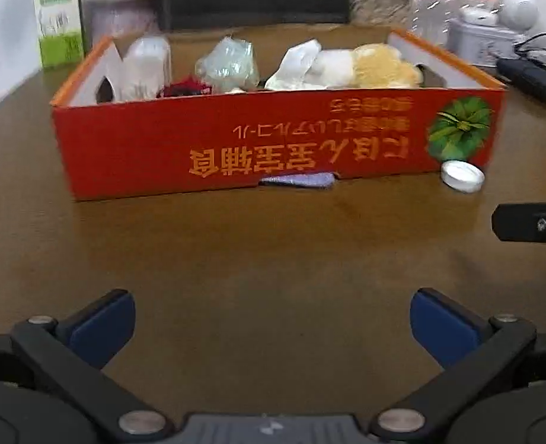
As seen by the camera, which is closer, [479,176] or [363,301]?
[363,301]

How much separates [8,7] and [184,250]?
691 mm

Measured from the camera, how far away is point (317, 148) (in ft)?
0.974

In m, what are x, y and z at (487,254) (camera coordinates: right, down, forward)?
(0.132, 0.022, 0.251)

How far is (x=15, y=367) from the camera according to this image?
0.272 ft

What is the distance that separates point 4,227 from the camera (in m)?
0.267

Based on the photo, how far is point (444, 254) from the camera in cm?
25.2

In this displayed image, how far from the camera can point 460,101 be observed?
0.958 ft

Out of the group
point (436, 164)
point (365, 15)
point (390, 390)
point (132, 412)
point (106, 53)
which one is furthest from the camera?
point (365, 15)

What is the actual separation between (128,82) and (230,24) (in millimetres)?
265

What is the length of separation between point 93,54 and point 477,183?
0.344 metres

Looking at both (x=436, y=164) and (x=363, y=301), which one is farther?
(x=436, y=164)

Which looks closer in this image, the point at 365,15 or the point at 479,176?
the point at 479,176

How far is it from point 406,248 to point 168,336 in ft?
0.481

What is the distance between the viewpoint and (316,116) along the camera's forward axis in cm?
28.1

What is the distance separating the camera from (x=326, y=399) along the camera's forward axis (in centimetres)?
17.7

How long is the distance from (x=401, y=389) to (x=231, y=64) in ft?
1.120

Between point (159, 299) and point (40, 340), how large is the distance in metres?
0.142

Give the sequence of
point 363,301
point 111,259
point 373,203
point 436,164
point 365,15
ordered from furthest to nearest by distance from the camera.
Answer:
point 365,15 > point 436,164 > point 373,203 > point 111,259 > point 363,301

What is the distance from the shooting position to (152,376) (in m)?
0.185

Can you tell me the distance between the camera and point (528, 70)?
51.7 cm

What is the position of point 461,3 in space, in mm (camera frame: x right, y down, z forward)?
(321, -363, 632)

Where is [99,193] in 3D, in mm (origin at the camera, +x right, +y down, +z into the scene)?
(-121, -18, 291)
